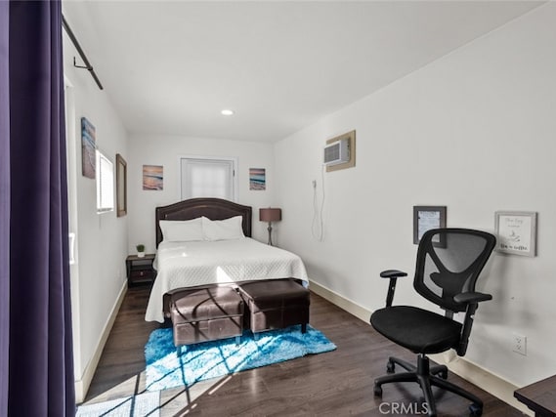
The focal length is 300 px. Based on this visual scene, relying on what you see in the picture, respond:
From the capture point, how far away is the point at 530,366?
183 cm

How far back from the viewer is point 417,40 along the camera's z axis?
2.10 m

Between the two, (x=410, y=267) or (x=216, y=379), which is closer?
(x=216, y=379)

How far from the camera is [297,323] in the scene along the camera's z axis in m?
2.80

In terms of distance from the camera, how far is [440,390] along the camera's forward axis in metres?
2.05

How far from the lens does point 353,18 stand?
1.83m

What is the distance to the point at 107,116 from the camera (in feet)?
9.93

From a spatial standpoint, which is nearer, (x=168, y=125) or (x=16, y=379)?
(x=16, y=379)

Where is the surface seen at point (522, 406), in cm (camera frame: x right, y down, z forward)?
(147, 119, 182)

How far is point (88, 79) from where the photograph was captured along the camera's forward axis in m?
2.26

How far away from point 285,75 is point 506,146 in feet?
5.73

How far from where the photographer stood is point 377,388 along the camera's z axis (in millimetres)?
1984

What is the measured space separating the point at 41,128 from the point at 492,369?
8.95 ft

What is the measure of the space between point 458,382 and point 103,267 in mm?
3016

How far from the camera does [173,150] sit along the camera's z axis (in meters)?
4.91

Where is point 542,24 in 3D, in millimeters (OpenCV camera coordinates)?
(1548, -1075, 1776)

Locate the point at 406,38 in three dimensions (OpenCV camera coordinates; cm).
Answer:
(88, -118, 207)

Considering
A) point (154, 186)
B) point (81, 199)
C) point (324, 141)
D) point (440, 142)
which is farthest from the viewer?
point (154, 186)

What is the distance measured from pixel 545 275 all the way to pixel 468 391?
0.92 m

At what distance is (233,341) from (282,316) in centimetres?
51

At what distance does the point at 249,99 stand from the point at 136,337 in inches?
104

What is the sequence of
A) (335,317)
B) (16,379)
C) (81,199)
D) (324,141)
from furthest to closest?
(324,141) → (335,317) → (81,199) → (16,379)

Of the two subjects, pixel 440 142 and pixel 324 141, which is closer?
pixel 440 142
